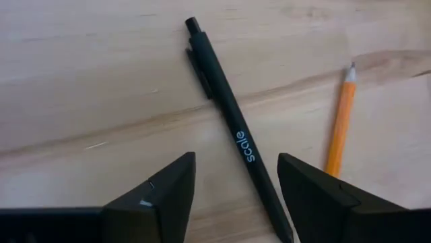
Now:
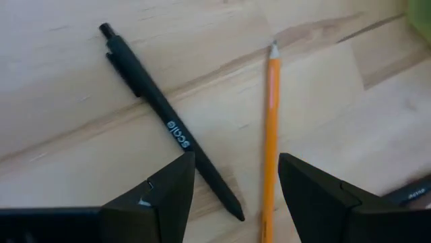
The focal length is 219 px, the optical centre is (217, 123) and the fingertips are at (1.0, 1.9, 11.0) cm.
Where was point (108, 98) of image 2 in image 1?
[179, 95]
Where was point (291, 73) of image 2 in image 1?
[362, 99]
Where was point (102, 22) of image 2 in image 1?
[190, 16]
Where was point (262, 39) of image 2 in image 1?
[339, 60]
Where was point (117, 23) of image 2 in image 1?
[203, 19]
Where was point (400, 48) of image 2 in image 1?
out of view
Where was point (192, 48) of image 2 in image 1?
[270, 58]
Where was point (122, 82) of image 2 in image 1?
[196, 81]
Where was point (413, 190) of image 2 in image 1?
out of view
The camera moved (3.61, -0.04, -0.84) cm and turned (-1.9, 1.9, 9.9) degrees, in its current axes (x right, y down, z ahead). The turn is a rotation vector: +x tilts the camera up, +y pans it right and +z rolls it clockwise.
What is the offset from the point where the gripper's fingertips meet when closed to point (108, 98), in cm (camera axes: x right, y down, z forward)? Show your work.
Same point in image 1: (179, 95)
Lens distortion: small
With the camera's turn undone = (179, 95) rotated by (1.9, -1.9, -9.9) degrees = (166, 95)
Shift in x = 166 - 108 = 58 px
Pixels from centre = 166 - 217 = -51 px
Depth = (focal length * move right - pixels from centre * move ahead) / shift = (219 * 3.61 - (-51) * (-0.84)) / 58 = (790.59 - 42.84) / 58 = 747.75 / 58 = 12.9 cm
Right of the camera = (x - centre x) * depth / focal length = (108 - 217) * 12.9 / 219 = -6.4 cm
Down from the camera = (y - centre y) * depth / focal length = (98 - 123) * 12.9 / 219 = -1.5 cm
Offset = (right, down, depth) - fingertips = (-6.4, -1.5, 12.9) - (1.0, 1.9, 11.0) = (-7.4, -3.4, 1.9) cm
Between the fingers? no
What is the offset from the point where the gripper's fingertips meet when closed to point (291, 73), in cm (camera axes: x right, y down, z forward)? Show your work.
Same point in image 1: (362, 99)
Lens distortion: small
With the camera's turn undone = (362, 99) rotated by (1.9, -1.9, -9.9) degrees = (346, 69)
Shift in x = 346 - 291 = 55 px
Pixels from centre = 346 - 217 = 129 px
Depth = (focal length * move right - pixels from centre * move ahead) / shift = (219 * 3.61 - 129 * (-0.84)) / 55 = (790.59 - (-108.36)) / 55 = 898.95 / 55 = 16.3 cm
Right of the camera = (x - centre x) * depth / focal length = (291 - 217) * 16.3 / 219 = 5.5 cm
Down from the camera = (y - centre y) * depth / focal length = (73 - 123) * 16.3 / 219 = -3.7 cm
Offset = (right, down, depth) - fingertips = (5.5, -3.7, 16.3) - (1.0, 1.9, 11.0) = (4.5, -5.6, 5.3) cm
Between the fingers? no
